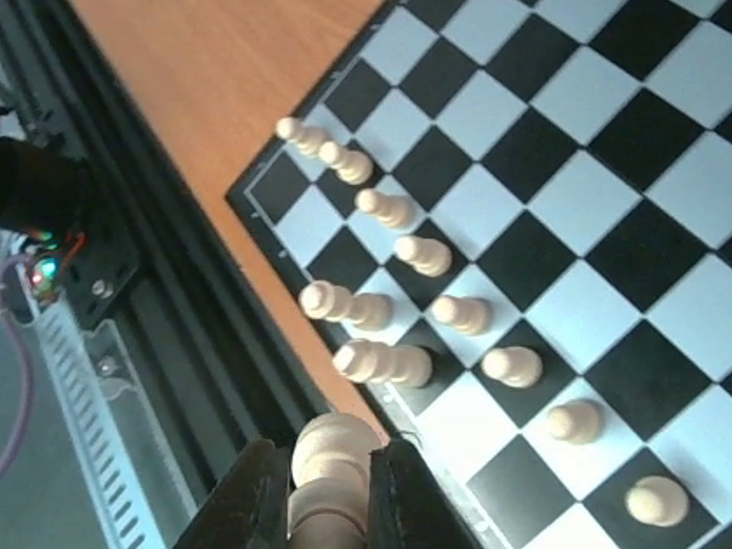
sensor-to-point at column 4, row 215 distance	16.8 inches
camera depth of the point at column 11, row 358	19.5 inches
which farther the point at column 389, row 483 or the point at column 447, row 208	the point at column 447, row 208
farther from camera (the point at column 640, row 150 vs the point at column 291, row 30)	the point at column 291, row 30
range to the point at column 729, row 537	9.0 inches
real distance the point at column 291, row 30 to the point at column 729, row 537	13.0 inches
3D dist the point at column 640, row 150 to the point at column 389, row 483	8.8 inches
the point at column 4, row 215 / the point at column 447, row 208 distance	11.7 inches
